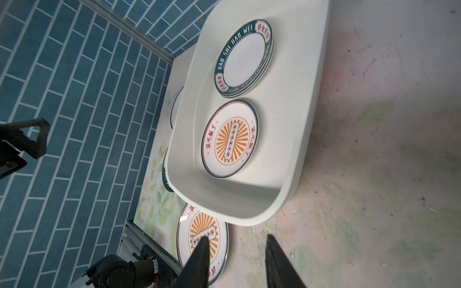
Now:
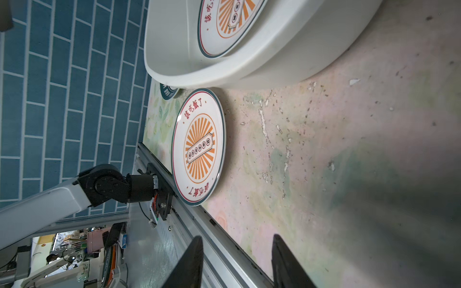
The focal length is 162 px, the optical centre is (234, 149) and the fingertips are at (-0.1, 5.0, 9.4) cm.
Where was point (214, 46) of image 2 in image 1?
[215, 167]
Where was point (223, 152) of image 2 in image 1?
[228, 244]
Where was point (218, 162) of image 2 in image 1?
[223, 251]
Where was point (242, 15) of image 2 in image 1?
[233, 155]
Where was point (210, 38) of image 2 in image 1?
[211, 160]
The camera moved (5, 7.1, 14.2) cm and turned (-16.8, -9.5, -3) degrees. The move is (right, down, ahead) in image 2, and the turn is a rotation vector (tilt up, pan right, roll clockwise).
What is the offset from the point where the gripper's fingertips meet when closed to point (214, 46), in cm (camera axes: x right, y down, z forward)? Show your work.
Match in image 1: (215, 167)
Lens distortion: small, but non-square pixels can throw off triangulation
Depth ≈ 23.8 cm
Right of the camera ≈ -2.9 cm
Down from the camera ≈ -14.2 cm
Offset = (right, down, depth) - fingertips = (-2.9, -14.2, 23.8) - (-0.1, 5.0, 9.4) = (-2.8, -19.2, 14.4) cm
Between the fingers? no
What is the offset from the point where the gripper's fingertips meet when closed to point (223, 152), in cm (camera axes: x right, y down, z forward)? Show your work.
Match in image 1: (228, 244)
Lens distortion: small, but non-square pixels can throw off triangulation
Depth ≈ 20.8 cm
Right of the camera = (x - centre x) × depth / focal length = (223 - 234) × 20.8 / 162 = -1.4 cm
Down from the camera = (y - centre y) × depth / focal length = (152 - 149) × 20.8 / 162 = 0.4 cm
Offset = (right, down, depth) - fingertips = (-1.4, 0.4, 20.8) - (-0.1, 5.0, 9.4) = (-1.3, -4.6, 11.4) cm
Between the fingers? no
